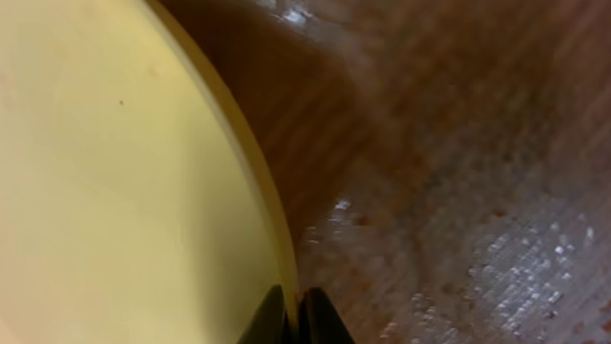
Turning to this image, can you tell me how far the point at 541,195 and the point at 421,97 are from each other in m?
0.07

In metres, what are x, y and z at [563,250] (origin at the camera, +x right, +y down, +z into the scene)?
(0.121, 0.036, 0.205)

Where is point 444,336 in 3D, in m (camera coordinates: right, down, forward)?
(0.070, 0.083, 0.222)

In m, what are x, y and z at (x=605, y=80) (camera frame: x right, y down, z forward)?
(0.128, -0.039, 0.185)

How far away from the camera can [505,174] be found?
0.653 feet

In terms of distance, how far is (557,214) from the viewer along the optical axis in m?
0.20

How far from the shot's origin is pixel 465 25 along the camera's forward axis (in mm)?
186

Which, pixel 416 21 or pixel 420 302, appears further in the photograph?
pixel 420 302

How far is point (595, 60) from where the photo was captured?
0.18 m

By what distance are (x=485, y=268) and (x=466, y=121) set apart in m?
0.07

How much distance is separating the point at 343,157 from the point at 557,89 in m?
0.10

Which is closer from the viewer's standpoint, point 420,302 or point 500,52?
point 500,52

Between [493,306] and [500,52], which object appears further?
[493,306]

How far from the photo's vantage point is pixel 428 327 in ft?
0.73

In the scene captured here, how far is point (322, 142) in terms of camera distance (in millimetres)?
204

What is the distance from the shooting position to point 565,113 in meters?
0.19

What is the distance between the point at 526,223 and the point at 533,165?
0.091 feet

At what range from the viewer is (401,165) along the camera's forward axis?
0.20 metres

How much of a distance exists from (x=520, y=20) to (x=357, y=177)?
0.321 ft

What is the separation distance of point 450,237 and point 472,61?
0.269 ft

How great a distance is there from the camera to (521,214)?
20.3 centimetres
